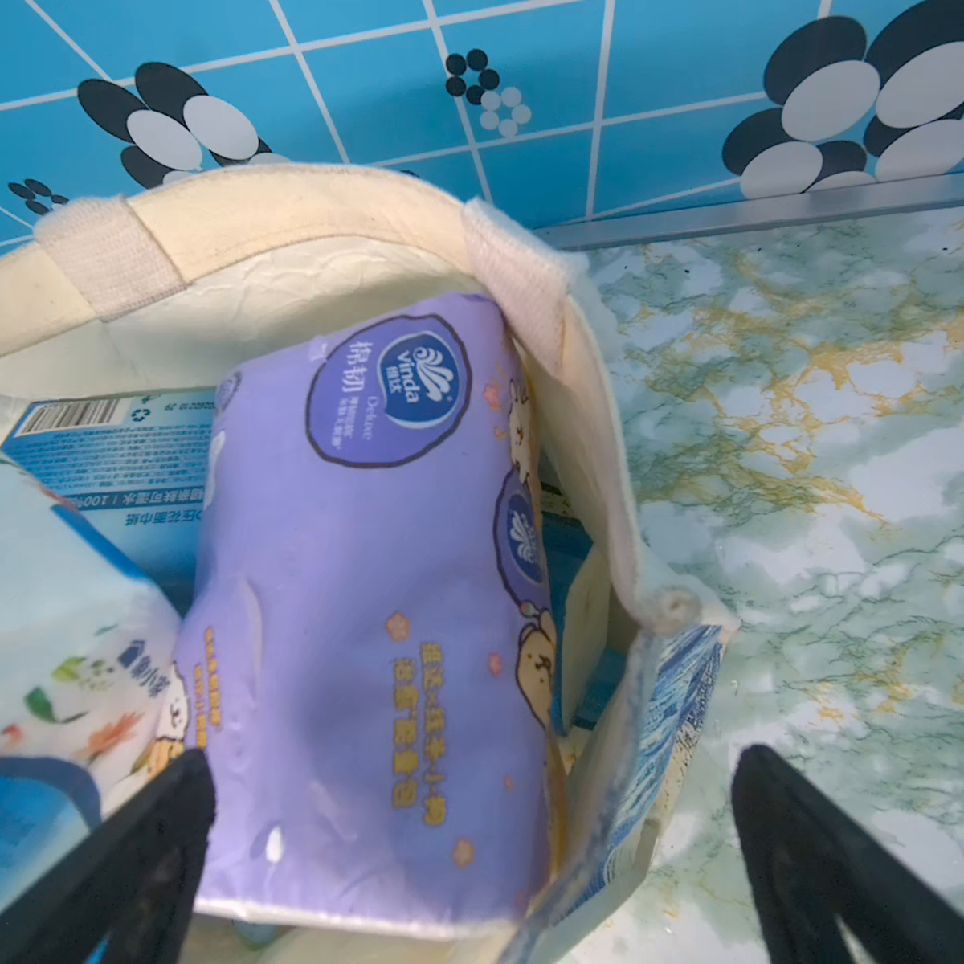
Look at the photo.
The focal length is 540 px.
Question: how much to move the arm left or right and up or down so it lines up with the lilac pack at 375,584
Give it in inches. Number only. Count left and down as positive.
Answer: (+0.8, -0.6)

Question: Question for the scene: gripper goes 0.7 inches ahead in its facing direction — is the lilac pack at 375,584 still beyond it?
Answer: yes

